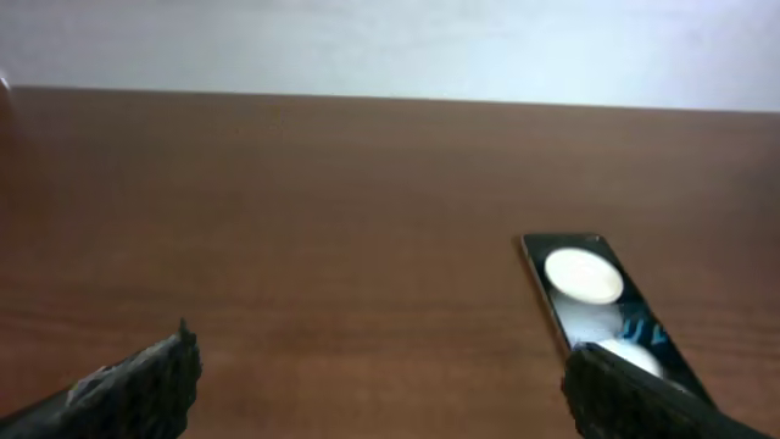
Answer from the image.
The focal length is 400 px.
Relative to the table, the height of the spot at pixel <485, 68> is 4.7 cm.
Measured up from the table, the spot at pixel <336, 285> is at 0.0 cm.
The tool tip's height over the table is 13.6 cm.
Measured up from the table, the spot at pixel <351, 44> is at 7.4 cm.
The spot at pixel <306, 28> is 9.1 cm above the table.
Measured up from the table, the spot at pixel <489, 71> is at 4.3 cm.
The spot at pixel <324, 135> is 0.0 cm above the table.
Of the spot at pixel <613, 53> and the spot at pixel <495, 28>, the spot at pixel <495, 28> is higher.
